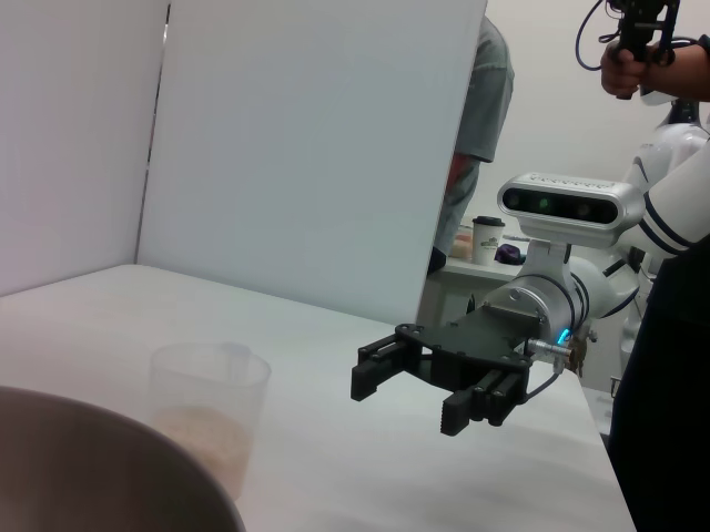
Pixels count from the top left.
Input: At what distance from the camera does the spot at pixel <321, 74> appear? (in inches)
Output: about 33.5 in
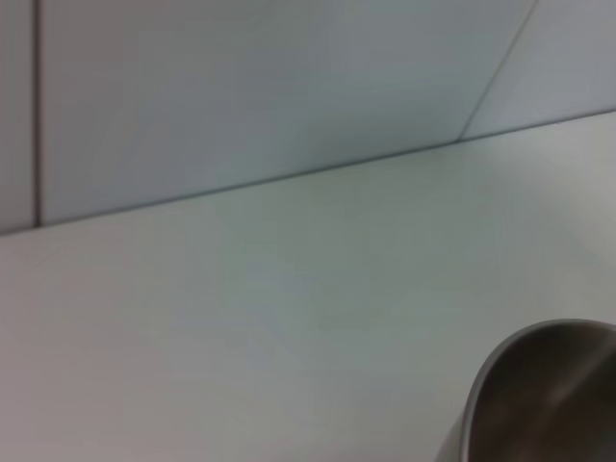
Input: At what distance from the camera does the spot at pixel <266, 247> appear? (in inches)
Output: about 15.5 in
